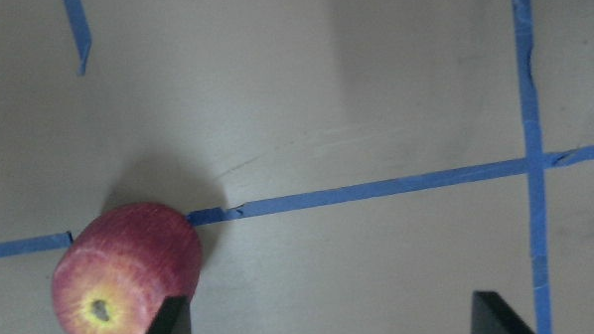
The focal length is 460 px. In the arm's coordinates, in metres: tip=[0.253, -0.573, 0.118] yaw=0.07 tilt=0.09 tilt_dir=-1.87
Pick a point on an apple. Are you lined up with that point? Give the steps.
Apple: pixel (136, 256)
Where the gripper would land: (320, 193)
Gap right in the picture ≈ -0.094 m
Gap up in the picture ≈ -0.013 m
Picture right, in the arm's axes = (cos(yaw), sin(yaw)) = (cos(0.07), sin(0.07)) = (0.998, 0.070)
Picture up, in the arm's axes = (-sin(yaw), cos(yaw)) = (-0.070, 0.998)
Move = gap right * picture right + gap up * picture up = -0.094 * (0.998, 0.070) + (-0.013) * (-0.070, 0.998) = (-0.093, -0.020) m
New position = tip + move = (0.253, -0.573) + (-0.093, -0.020) = (0.160, -0.593) m
Length of the move = sqrt((-0.093)^2 + (-0.020)^2) = 0.095 m
Lined up (within 0.02 m)? 0.095 >= 0.02, so no
